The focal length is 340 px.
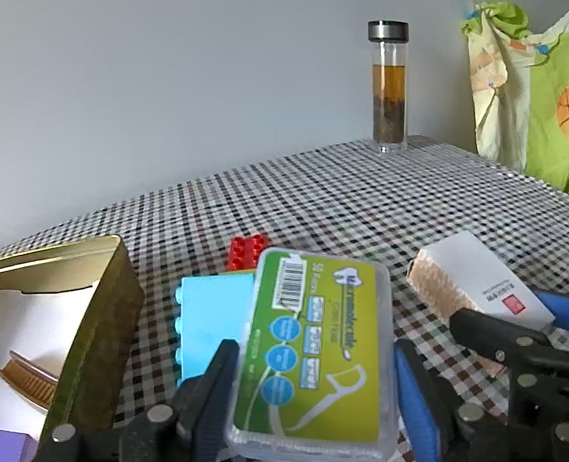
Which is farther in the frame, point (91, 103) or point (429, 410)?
point (91, 103)

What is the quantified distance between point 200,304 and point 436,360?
0.136 meters

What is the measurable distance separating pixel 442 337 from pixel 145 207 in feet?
1.221

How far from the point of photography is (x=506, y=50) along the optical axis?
541mm

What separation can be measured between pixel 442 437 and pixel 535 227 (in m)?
0.328

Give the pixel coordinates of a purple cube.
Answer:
(4, 460)

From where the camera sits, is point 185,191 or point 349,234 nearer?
point 349,234

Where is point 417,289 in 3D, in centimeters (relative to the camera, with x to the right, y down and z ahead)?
(7.4, 3.2, 17.7)

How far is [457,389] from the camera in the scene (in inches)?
6.03

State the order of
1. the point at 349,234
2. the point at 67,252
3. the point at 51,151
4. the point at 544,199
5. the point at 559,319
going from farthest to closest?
the point at 51,151
the point at 544,199
the point at 349,234
the point at 67,252
the point at 559,319

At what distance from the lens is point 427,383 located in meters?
0.082

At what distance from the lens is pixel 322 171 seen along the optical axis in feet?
1.505

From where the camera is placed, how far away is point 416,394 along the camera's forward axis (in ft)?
0.263

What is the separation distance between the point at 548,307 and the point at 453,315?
55 millimetres

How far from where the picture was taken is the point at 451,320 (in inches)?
5.81

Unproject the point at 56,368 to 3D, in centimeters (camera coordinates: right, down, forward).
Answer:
(-16.1, 8.9, 18.3)

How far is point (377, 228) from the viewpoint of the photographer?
1.028 feet

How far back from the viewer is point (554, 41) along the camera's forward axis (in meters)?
0.467
